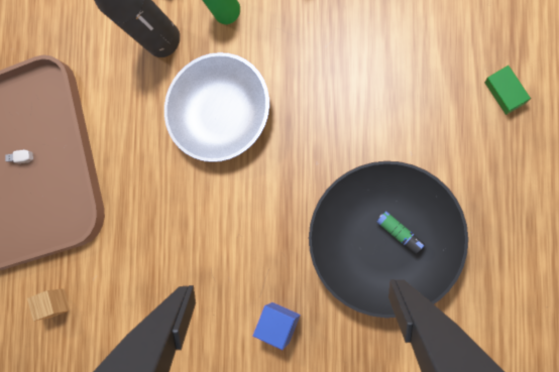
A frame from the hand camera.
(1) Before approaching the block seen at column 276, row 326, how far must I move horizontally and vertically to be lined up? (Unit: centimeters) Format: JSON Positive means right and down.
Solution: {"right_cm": -1.4, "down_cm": 19.1}
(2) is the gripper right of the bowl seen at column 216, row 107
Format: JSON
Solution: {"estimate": true}
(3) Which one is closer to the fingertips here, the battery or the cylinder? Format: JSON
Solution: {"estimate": "battery"}
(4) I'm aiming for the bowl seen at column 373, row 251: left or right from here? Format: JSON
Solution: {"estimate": "right"}
